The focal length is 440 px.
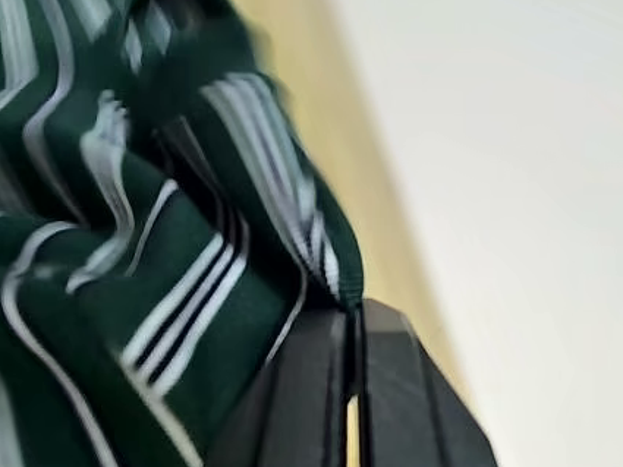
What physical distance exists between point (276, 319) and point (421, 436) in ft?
0.149

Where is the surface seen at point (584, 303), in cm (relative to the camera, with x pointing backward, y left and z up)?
(-54.5, -33.7, -8.8)

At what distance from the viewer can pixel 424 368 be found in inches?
2.75

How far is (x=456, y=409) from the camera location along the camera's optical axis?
0.064 m

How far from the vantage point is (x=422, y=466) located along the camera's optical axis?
57mm

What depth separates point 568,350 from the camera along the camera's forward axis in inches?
21.19

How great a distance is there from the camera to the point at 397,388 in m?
0.066

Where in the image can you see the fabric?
[54,226]

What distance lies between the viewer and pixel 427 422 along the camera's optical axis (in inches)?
2.43

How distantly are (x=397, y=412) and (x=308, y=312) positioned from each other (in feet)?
0.090

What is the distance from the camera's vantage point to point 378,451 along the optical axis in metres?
0.058

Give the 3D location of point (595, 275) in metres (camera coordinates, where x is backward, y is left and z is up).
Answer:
(-0.547, -0.351, -0.053)

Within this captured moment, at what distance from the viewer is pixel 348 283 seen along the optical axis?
9.4 cm
